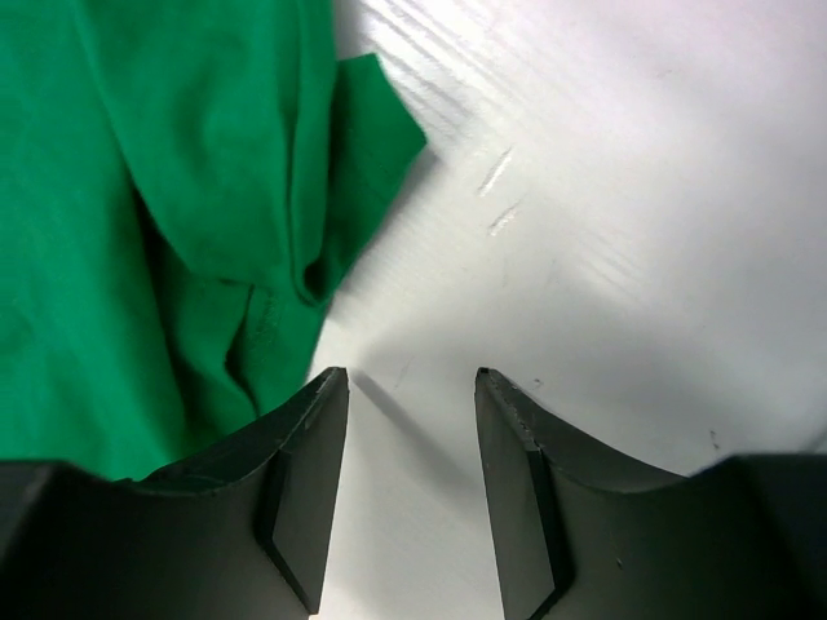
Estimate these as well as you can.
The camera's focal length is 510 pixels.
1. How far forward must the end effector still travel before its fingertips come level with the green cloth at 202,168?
3.0 centimetres
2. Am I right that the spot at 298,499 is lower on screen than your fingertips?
yes
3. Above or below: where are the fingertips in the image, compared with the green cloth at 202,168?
below
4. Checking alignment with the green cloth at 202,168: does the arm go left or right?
left
